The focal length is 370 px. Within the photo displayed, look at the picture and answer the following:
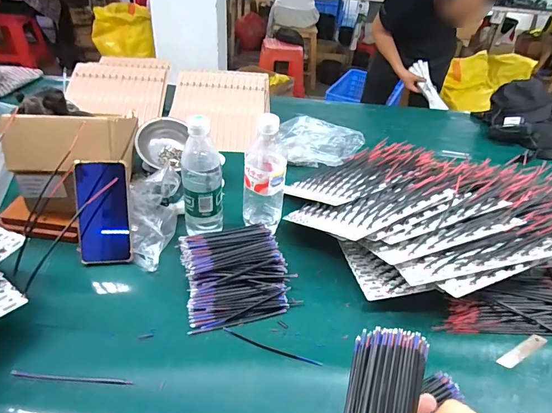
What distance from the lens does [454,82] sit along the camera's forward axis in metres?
2.337

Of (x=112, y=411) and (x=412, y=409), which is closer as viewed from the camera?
(x=412, y=409)

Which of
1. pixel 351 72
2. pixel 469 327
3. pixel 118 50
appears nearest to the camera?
pixel 469 327

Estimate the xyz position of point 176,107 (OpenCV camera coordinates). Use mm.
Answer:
(-257, -257, 971)

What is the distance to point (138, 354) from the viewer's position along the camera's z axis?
0.491m

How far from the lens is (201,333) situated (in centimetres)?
52.2

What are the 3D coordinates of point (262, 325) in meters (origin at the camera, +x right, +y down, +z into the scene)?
(-0.020, 0.172, 0.542)

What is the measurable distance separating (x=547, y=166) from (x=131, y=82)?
39.31 inches

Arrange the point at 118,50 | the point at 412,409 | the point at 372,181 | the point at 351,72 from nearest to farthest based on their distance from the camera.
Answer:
the point at 412,409 → the point at 372,181 → the point at 118,50 → the point at 351,72

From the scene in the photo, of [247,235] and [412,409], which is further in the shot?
[247,235]

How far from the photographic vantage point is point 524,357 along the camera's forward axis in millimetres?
525

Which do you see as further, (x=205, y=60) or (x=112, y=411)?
(x=205, y=60)

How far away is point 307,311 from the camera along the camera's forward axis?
566 mm

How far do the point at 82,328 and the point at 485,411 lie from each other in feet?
1.751

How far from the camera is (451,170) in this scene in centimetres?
72.7

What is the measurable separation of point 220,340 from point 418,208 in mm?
368

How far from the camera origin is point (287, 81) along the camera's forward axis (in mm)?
2259

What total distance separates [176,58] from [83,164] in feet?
5.470

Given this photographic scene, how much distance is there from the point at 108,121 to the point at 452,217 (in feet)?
1.845

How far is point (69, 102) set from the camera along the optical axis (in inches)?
25.44

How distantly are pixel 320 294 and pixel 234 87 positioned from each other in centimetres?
65.2

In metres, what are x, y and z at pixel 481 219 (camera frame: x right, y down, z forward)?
(0.328, 0.020, 0.597)

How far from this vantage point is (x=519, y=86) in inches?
40.86
